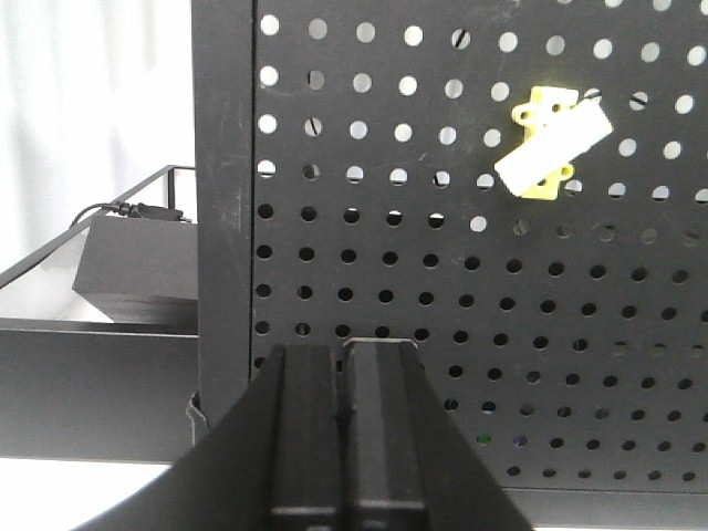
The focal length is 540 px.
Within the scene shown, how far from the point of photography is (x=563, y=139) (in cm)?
17.5

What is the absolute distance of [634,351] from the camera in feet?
0.711

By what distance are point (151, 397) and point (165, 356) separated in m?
0.023

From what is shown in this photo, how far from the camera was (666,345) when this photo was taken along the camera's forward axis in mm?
216

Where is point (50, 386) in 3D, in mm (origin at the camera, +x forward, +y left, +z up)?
(253, 135, -67)

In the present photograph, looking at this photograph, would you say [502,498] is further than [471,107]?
No

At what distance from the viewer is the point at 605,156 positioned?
7.53 inches

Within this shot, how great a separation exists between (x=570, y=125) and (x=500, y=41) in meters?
0.036

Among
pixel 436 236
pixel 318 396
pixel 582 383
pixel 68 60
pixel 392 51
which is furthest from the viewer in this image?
pixel 68 60

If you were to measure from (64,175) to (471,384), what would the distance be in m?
0.882

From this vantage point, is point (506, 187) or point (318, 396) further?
point (506, 187)

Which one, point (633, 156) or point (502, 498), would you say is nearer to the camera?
point (502, 498)

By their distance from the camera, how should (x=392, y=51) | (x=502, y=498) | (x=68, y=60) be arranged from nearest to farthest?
1. (x=502, y=498)
2. (x=392, y=51)
3. (x=68, y=60)

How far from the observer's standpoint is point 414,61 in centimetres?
18.1

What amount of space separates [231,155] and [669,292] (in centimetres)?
17.1

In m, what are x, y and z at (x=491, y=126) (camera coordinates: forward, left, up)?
(0.188, -0.051, 0.039)

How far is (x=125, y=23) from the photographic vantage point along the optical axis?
0.850 m

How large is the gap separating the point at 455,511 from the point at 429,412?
0.024m

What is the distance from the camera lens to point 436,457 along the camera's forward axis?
0.247 feet

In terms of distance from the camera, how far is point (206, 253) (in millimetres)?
202

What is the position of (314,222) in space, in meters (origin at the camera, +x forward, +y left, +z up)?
(0.198, 0.010, 0.007)

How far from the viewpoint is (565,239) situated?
20.1 cm

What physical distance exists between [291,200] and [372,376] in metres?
0.110
